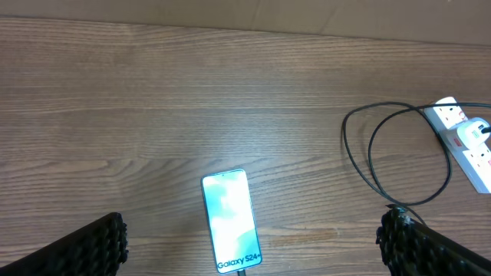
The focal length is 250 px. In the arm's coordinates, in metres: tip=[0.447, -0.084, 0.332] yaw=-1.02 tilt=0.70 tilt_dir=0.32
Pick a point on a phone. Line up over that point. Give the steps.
Phone: pixel (225, 186)
Spot straight below the gripper: (207, 201)
Error right in the picture ≈ 0.030 m
Error up in the picture ≈ 0.025 m
Picture right, in the arm's axes = (cos(yaw), sin(yaw)) = (cos(-1.02), sin(-1.02)) = (0.523, -0.852)
Picture up, in the arm's axes = (-sin(yaw), cos(yaw)) = (0.852, 0.523)
Move = error right × picture right + error up × picture up = 0.030 × (0.523, -0.852) + 0.025 × (0.852, 0.523) = (0.037, -0.012) m
Goal = tip + move = (0.447, -0.084) + (0.037, -0.012) = (0.484, -0.096) m
Distance to move = √(0.037² + (-0.012)²) = 0.039 m
Lined up before moving (within 0.02 m)? 0.039 ≥ 0.02, so no
